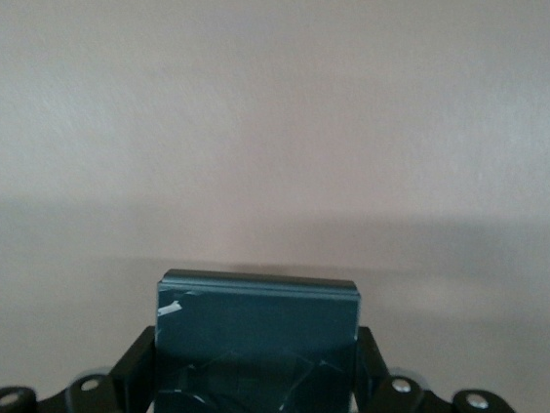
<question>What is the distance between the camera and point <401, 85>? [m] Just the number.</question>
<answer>0.195</answer>
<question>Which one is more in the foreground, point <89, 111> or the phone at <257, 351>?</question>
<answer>phone at <257, 351></answer>
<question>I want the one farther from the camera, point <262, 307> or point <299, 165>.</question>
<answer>point <299, 165></answer>
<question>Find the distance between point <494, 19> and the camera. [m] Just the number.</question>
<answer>0.191</answer>
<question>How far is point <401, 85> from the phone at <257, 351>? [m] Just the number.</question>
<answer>0.149</answer>
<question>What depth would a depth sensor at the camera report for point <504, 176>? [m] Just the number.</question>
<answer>0.197</answer>
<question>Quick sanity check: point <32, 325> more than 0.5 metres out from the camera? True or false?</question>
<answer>false</answer>
